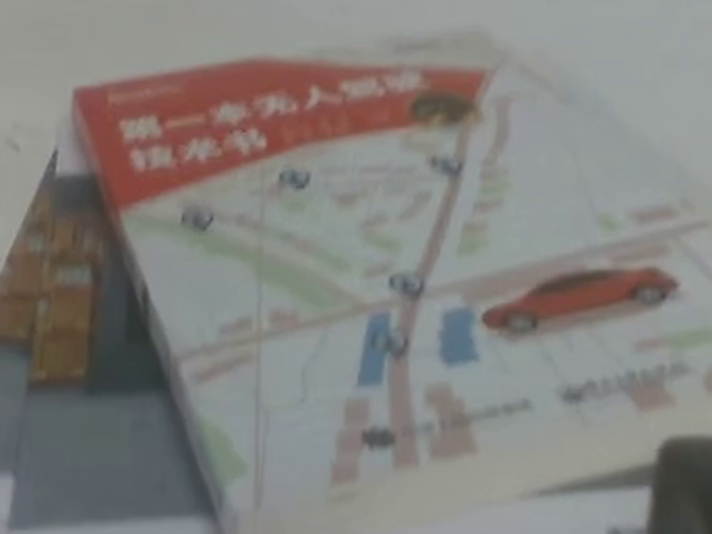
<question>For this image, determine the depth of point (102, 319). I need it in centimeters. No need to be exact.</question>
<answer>39 cm</answer>
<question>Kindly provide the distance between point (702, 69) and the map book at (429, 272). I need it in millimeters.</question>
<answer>222 mm</answer>
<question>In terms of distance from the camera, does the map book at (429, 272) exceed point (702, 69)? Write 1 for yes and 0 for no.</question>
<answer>0</answer>
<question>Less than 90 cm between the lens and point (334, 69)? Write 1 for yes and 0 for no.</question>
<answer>1</answer>
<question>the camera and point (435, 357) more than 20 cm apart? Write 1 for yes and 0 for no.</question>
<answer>1</answer>
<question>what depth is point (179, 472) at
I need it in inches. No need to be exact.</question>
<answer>13 in</answer>
